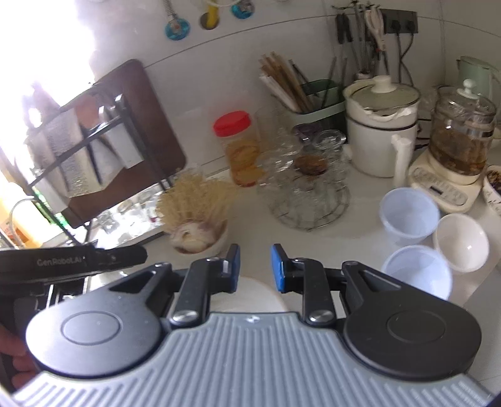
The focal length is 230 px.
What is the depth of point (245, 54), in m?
0.485
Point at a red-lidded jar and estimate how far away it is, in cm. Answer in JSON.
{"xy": [234, 129], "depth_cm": 49.8}
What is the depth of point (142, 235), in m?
0.512
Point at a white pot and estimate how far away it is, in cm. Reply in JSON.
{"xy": [371, 130], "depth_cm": 41.0}
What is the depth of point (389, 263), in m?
0.288
